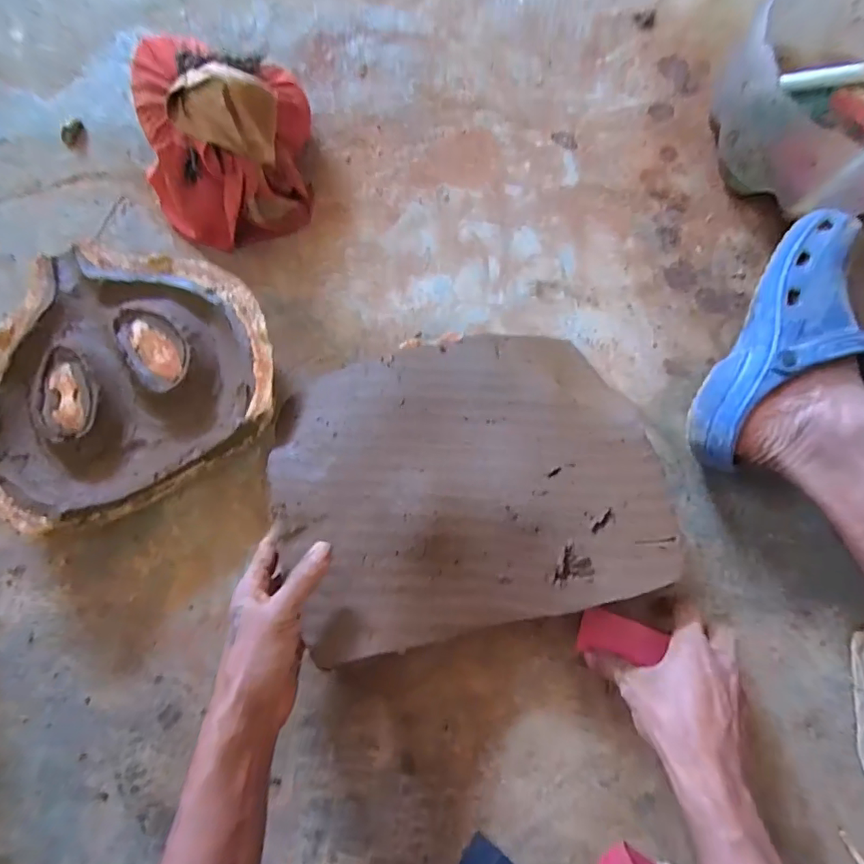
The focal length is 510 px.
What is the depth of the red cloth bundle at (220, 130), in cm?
52.5
